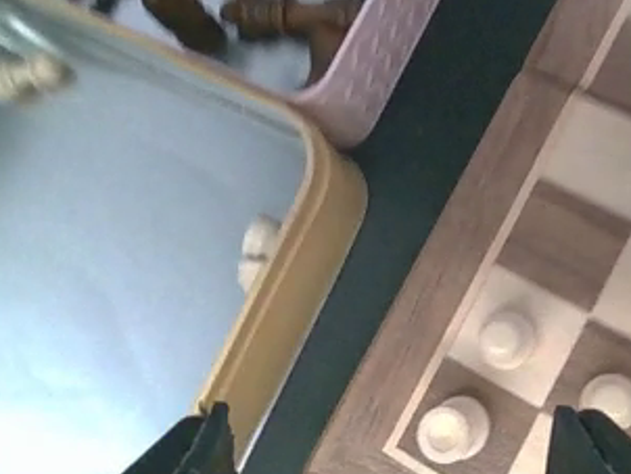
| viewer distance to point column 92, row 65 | 0.321 metres |
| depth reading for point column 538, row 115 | 0.241 metres |
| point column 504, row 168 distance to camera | 0.241 metres |
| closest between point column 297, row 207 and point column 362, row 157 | point column 297, row 207 |
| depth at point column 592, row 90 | 0.237 metres |
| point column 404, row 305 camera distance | 0.245 metres |
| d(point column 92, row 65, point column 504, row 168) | 0.171 metres |
